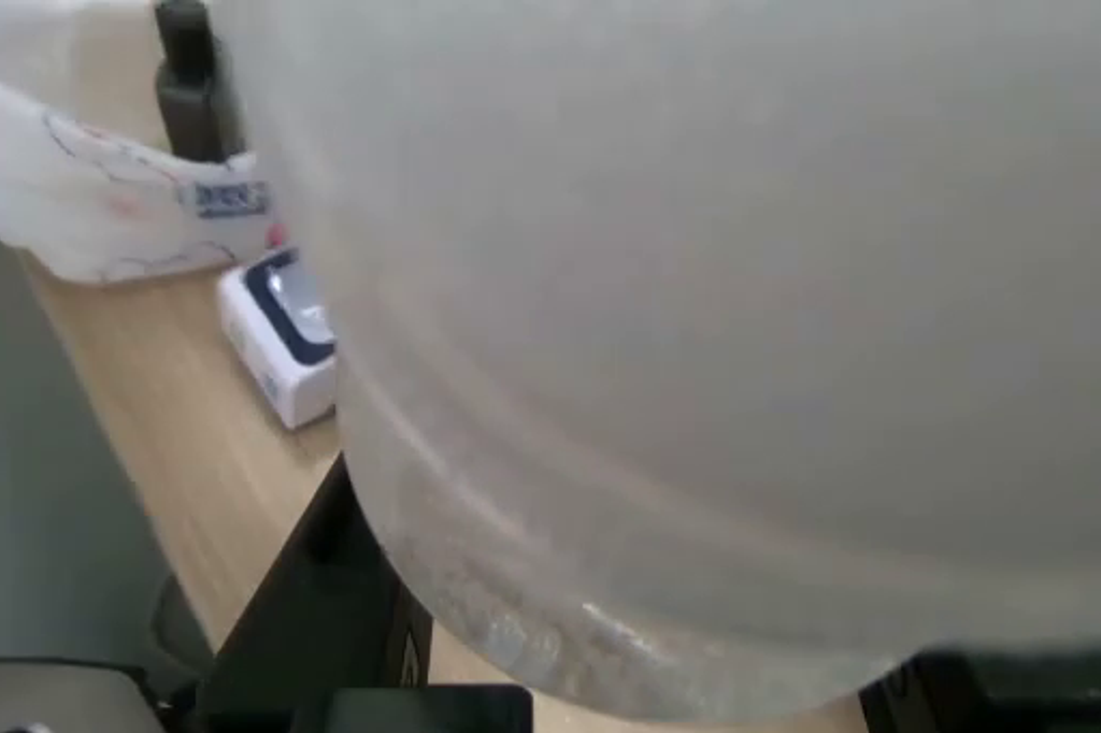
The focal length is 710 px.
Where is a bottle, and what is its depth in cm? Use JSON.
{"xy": [192, 89], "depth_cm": 43.7}
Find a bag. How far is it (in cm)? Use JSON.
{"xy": [29, 67], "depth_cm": 41.6}
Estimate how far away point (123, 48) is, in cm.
43.3
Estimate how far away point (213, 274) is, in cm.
47.5
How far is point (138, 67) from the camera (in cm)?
44.5
